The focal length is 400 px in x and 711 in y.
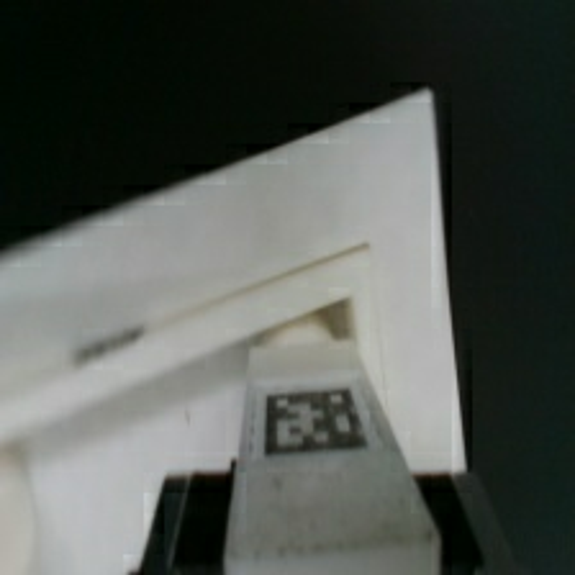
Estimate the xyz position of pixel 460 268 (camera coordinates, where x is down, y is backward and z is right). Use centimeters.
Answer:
(-0.3, -14.1, 5.9)

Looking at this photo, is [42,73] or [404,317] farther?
[42,73]

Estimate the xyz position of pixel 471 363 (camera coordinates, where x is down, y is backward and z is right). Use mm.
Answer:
(16, -144, 63)

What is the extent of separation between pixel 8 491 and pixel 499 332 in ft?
0.57

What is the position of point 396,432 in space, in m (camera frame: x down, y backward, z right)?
(0.025, -0.123, 0.032)

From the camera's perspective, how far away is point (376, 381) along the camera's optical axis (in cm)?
12.0

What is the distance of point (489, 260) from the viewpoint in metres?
0.14

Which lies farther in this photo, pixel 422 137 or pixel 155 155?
pixel 155 155

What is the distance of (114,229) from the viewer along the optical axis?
120 mm

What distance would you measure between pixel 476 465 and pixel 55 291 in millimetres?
145

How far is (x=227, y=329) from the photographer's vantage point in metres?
0.12

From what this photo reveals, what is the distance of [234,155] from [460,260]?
0.08 metres

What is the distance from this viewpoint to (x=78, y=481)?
14.7cm

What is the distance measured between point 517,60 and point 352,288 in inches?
2.82

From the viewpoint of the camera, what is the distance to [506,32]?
132mm

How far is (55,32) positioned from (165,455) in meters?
0.09

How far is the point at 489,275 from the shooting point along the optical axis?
141mm

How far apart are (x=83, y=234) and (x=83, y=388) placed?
27mm

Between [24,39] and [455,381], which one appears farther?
[24,39]

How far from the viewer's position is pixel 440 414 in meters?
0.12

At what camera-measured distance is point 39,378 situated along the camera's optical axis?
12.5cm
